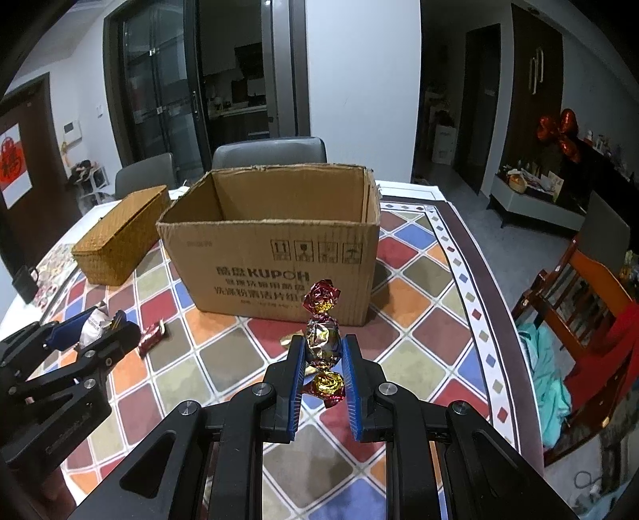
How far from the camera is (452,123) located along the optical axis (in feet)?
8.708

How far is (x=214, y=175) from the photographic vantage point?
0.322 meters

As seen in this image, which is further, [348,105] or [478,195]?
[478,195]

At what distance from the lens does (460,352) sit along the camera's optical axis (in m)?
0.265

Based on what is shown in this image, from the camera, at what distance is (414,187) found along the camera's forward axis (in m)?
0.616

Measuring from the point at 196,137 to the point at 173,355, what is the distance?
5.542 ft

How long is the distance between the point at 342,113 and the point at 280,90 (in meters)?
0.463

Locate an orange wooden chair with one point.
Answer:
[590,295]

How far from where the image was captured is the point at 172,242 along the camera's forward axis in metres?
0.230

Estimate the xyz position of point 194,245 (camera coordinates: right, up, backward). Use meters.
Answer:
(-0.133, 0.031, -0.230)

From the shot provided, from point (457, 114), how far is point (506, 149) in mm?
1351

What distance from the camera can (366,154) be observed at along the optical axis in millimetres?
1278

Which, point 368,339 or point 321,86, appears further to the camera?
point 321,86

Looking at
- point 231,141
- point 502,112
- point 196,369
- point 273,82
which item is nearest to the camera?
point 196,369

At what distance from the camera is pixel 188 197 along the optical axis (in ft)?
0.901

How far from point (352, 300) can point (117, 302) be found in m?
0.420

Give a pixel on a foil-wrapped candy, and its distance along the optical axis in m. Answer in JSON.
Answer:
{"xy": [323, 340], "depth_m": 0.116}

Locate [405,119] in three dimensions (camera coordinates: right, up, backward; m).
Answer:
(0.447, 0.852, -1.101)

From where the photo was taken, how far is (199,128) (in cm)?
128.9
